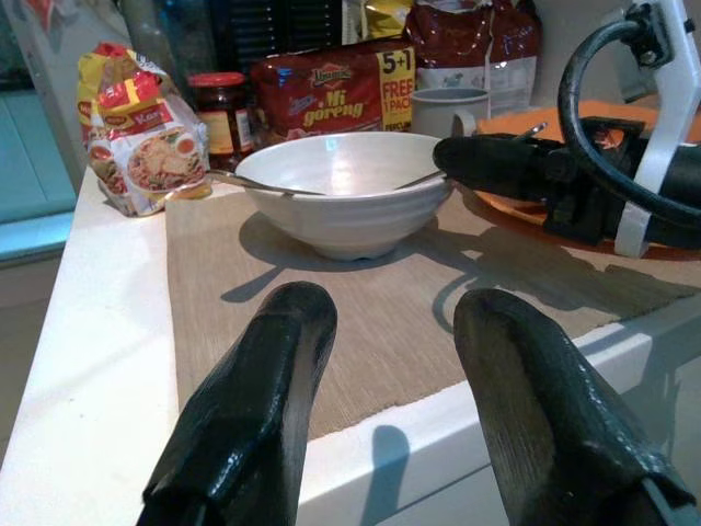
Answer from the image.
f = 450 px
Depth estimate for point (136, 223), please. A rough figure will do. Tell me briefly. About 41 cm from the camera.
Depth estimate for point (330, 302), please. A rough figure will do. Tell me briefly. About 10 cm from the camera.
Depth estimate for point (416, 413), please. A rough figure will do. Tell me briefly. About 20 cm from the camera.
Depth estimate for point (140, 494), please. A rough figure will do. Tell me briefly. About 17 cm from the camera.
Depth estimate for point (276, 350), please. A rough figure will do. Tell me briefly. About 7 cm from the camera.
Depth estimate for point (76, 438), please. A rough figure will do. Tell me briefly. About 19 cm from the camera.
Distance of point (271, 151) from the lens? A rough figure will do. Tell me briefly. 36 cm, roughly.
